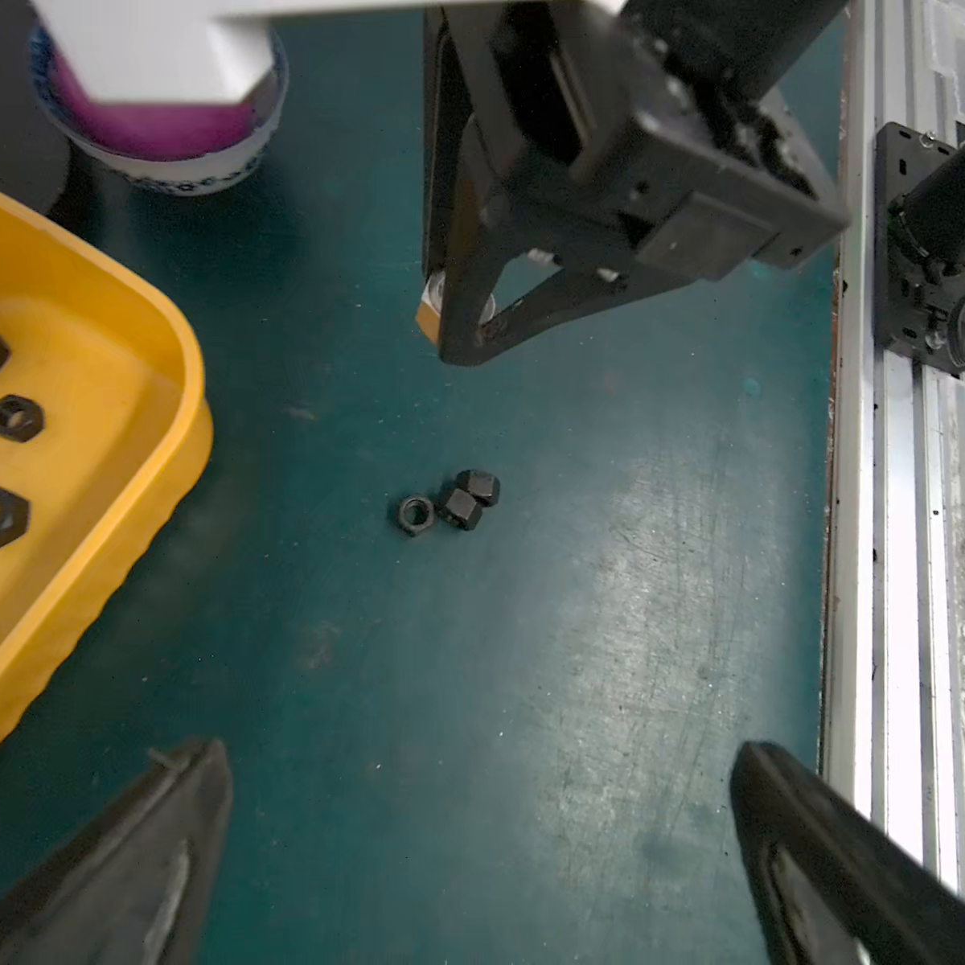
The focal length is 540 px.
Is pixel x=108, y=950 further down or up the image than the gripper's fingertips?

down

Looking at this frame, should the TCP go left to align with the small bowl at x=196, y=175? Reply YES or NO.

YES

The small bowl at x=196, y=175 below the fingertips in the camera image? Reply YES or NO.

NO

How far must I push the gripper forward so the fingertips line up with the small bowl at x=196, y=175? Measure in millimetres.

230 millimetres

